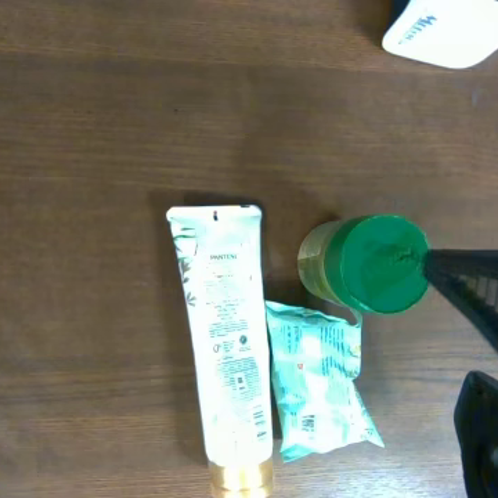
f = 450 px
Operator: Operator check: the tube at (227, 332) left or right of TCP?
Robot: The answer is right.
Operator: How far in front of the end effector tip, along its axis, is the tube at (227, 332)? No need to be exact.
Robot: Looks like 197 mm.
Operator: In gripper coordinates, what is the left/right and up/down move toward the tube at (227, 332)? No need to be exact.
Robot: Go 15 mm to the right and 127 mm down.
